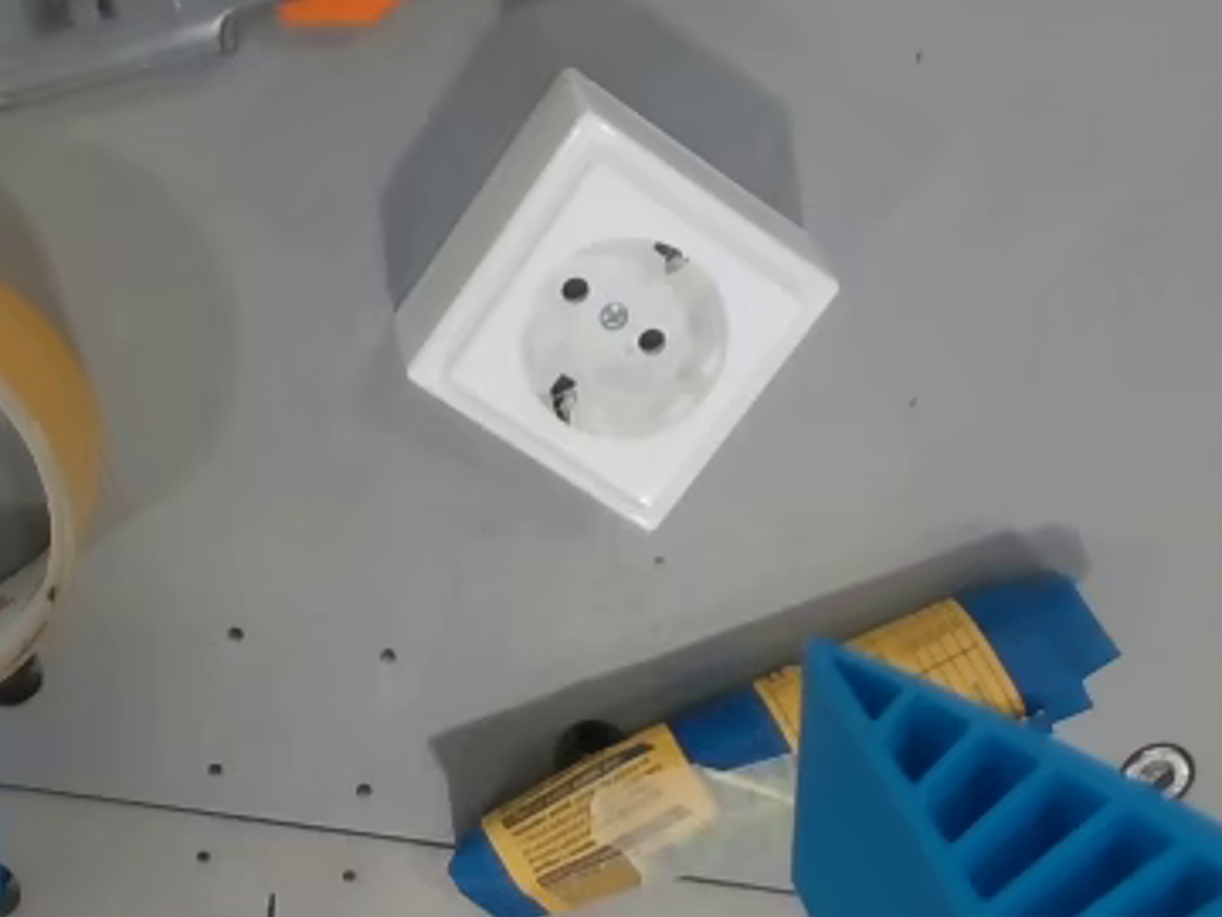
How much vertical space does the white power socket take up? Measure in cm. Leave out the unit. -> 5.0
